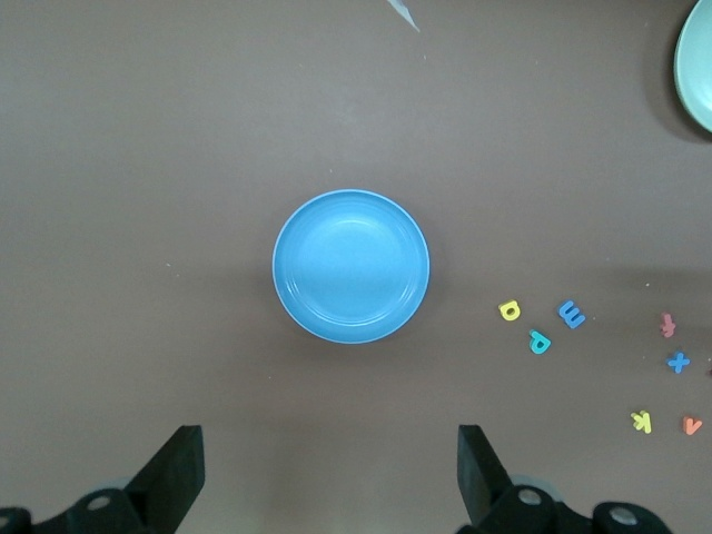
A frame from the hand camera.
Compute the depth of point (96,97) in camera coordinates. 20.5 inches
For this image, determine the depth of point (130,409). 23.7 inches
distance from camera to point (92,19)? 19.8 inches
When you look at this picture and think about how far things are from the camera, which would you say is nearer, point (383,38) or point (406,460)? Point (383,38)
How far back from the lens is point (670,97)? 20.9 inches
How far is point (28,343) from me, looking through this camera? 22.9 inches
